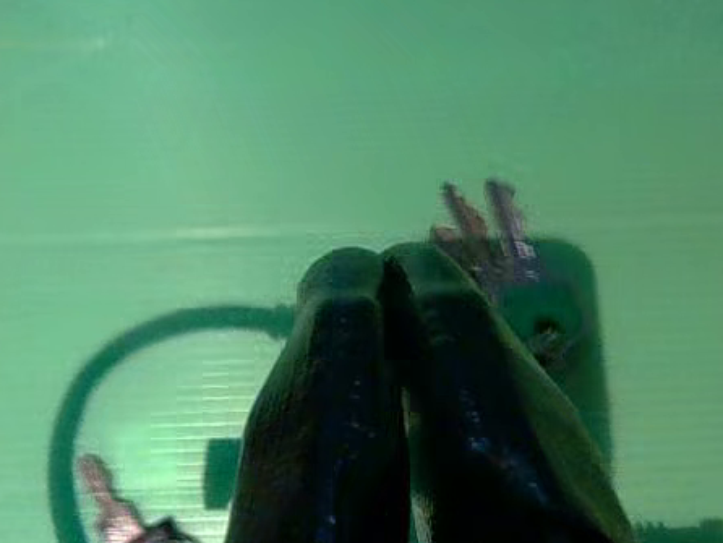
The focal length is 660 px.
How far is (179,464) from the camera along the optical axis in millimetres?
153

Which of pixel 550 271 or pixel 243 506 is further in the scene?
pixel 550 271

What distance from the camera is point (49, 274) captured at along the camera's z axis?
6.49 inches

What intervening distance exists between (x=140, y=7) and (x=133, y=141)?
46 mm

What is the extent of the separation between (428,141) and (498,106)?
23mm

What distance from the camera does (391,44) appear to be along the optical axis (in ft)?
0.613

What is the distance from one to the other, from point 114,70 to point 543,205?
0.415 ft

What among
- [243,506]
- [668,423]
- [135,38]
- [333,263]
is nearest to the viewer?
[243,506]

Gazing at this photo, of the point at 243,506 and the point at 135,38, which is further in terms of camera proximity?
the point at 135,38

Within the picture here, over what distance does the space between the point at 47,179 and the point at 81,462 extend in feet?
0.246

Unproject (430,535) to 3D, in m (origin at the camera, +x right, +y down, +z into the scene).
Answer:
(0.007, 0.028, 0.073)

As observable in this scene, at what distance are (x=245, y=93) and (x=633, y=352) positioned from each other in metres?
0.122

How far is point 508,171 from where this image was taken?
0.574 ft

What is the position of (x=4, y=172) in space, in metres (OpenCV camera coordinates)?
(-0.098, -0.027, 0.172)

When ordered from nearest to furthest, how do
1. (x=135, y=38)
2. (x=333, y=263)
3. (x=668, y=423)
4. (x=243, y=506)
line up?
(x=243, y=506), (x=333, y=263), (x=668, y=423), (x=135, y=38)

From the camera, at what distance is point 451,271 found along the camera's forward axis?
0.288ft

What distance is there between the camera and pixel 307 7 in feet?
0.625

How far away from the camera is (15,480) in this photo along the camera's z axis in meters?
0.151

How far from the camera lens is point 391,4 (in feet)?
0.628

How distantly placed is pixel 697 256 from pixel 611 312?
0.028 meters

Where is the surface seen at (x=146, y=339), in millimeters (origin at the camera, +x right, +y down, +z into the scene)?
(-53, 17, 160)

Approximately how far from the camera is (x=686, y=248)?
6.67 inches
